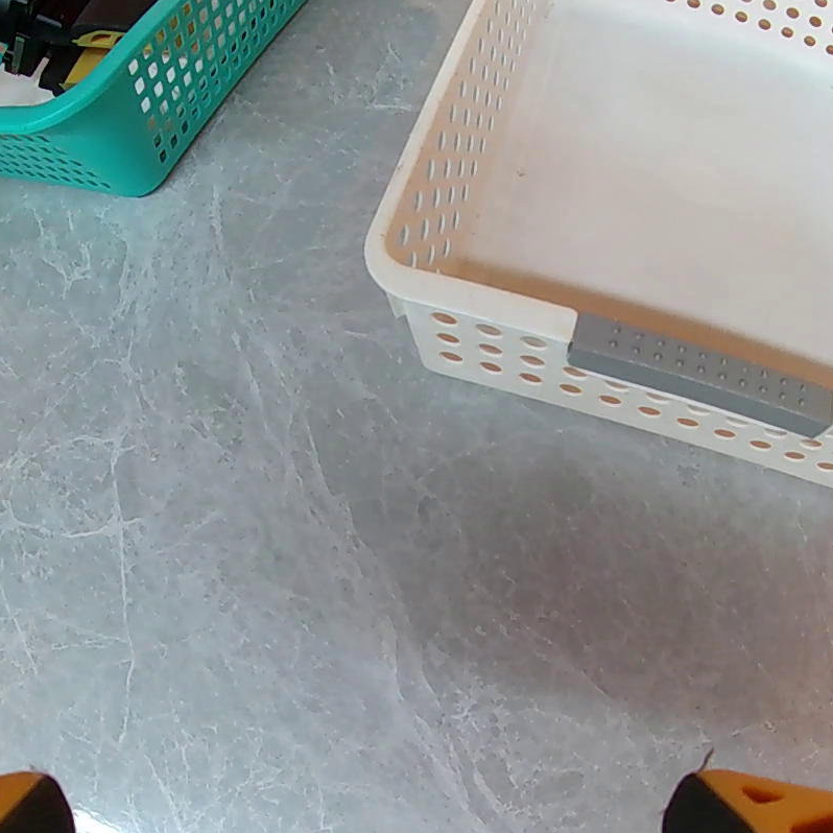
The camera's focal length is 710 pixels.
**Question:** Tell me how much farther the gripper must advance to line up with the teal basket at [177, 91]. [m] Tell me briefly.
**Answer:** Roughly 0.285 meters ahead of the tips.

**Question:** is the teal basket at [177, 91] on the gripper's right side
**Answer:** nope

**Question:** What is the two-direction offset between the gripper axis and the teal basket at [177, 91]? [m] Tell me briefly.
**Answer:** Shift 0.087 meters to the left and 0.106 meters up.

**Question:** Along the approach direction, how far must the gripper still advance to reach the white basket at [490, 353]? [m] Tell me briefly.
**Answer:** It's 0.163 meters.

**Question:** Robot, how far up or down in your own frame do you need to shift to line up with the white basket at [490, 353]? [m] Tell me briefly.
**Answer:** 0.010 meters up in the tool frame.

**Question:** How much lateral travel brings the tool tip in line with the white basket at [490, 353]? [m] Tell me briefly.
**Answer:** Estimate: 0.043 meters to the right.

